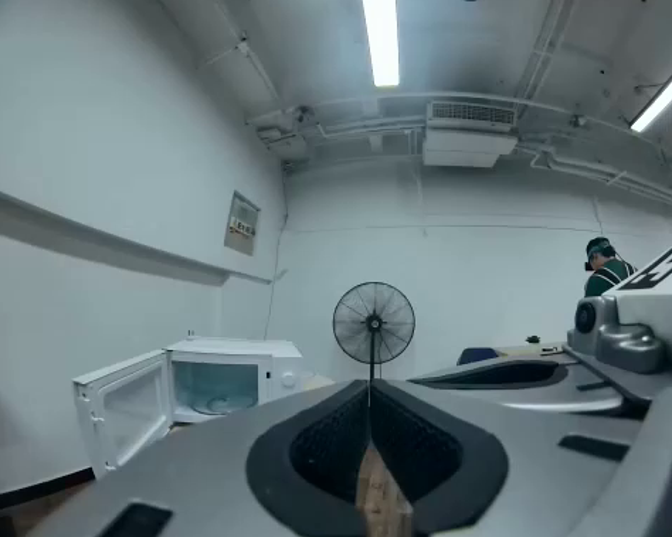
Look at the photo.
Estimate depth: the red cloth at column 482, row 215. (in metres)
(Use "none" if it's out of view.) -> none
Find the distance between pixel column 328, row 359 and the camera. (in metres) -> About 2.22 m
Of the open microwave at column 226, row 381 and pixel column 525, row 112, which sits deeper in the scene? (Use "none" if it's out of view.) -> Pixel column 525, row 112
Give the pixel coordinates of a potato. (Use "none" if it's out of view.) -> none
